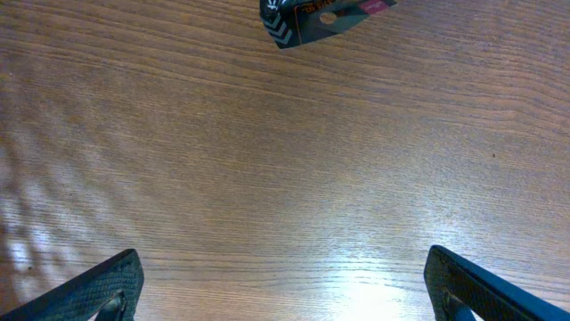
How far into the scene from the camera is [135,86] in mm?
197

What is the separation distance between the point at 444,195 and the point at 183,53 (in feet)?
0.763

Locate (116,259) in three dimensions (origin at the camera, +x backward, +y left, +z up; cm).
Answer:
(-8.4, 4.9, -2.8)

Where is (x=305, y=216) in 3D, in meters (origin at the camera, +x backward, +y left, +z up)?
(-0.240, -0.017, -0.046)

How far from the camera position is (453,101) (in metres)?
0.217

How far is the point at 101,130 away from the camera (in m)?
0.206

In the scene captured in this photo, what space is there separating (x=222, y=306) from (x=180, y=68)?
0.209 metres

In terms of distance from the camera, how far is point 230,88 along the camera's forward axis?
0.203m

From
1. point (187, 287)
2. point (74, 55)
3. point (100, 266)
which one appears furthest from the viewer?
point (187, 287)

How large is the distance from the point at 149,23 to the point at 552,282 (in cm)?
42.3

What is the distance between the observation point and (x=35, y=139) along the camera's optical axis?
20.4 cm

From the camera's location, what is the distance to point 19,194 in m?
0.216

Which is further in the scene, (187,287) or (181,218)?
(187,287)

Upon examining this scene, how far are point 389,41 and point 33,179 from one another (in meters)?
0.279

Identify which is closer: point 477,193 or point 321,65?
point 321,65

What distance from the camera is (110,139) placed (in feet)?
0.682

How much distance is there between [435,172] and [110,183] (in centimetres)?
25.6

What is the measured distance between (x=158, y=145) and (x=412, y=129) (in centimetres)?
19.3

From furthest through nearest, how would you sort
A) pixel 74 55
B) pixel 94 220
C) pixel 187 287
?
pixel 187 287 > pixel 94 220 > pixel 74 55

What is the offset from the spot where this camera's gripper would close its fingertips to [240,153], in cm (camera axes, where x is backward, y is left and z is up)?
(-12.3, 3.4, 3.9)

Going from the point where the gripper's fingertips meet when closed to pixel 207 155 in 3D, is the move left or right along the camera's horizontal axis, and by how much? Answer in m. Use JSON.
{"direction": "left", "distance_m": 0.057}

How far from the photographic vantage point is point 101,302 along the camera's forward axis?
75 millimetres

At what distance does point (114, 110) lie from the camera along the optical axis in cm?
20.2

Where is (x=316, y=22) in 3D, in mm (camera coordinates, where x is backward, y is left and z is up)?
(-173, -18, 83)

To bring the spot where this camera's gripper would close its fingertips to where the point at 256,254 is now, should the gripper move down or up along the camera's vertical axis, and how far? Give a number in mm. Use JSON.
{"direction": "down", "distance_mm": 47}

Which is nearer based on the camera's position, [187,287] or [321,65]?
[321,65]

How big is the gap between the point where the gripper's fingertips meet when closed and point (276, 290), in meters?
0.188
